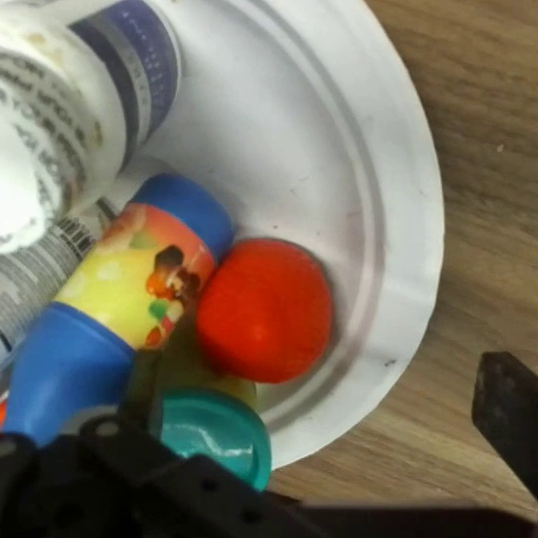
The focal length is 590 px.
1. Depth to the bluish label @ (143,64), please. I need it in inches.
5.6 inches
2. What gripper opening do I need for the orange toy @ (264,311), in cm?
4.3 centimeters
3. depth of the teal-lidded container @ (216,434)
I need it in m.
0.173 meters
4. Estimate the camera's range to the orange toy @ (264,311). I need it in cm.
16.9 centimeters
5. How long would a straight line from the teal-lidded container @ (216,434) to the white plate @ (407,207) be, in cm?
8.5 centimeters
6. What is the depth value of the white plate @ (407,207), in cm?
16.2 centimeters
